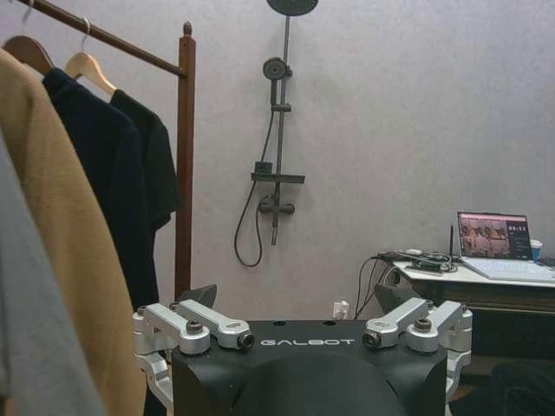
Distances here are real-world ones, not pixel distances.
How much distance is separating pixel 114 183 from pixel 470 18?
6.442ft

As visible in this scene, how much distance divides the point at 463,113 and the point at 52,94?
6.048 ft

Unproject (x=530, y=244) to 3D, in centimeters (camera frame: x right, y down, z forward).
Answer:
(120.2, 15.6, 162.1)

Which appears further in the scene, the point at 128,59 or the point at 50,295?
the point at 128,59

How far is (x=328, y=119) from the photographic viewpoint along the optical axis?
70.94 inches

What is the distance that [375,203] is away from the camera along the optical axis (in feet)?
6.017

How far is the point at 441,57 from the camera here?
5.772ft

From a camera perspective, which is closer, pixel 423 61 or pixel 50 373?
pixel 50 373

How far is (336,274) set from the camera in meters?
1.872

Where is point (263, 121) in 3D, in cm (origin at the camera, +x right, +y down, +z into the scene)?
(-8.5, -48.0, 180.9)

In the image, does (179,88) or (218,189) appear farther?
(218,189)

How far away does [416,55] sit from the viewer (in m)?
1.761

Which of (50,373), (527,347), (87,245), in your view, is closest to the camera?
(50,373)

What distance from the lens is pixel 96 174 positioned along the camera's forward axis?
57.6cm

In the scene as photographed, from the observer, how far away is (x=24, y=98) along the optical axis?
16.08 inches

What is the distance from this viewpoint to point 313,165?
5.986ft

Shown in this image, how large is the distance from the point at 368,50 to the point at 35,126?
1.720m

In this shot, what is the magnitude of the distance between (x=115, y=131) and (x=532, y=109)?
6.706ft

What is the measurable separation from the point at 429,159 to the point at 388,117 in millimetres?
310

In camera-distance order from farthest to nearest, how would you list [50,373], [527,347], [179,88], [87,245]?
[527,347], [179,88], [87,245], [50,373]

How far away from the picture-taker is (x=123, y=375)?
1.526 ft

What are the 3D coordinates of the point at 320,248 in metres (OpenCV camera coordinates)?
(0.224, 0.196, 1.862)

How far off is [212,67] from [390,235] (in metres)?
1.307
